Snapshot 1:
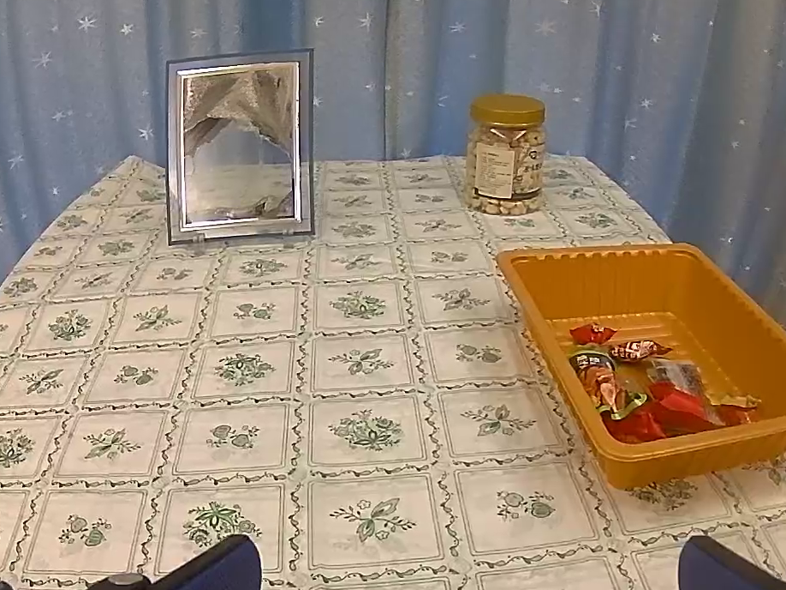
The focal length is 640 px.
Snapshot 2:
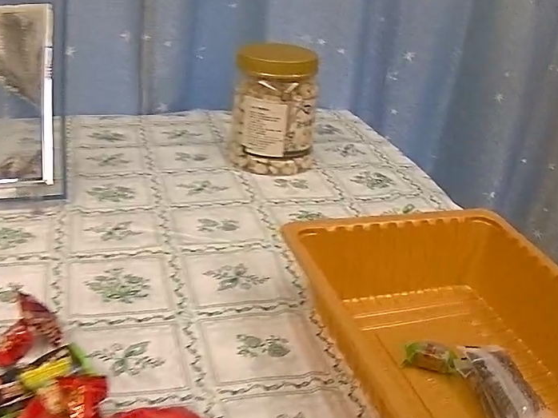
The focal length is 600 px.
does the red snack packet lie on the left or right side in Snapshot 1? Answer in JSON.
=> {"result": "right"}
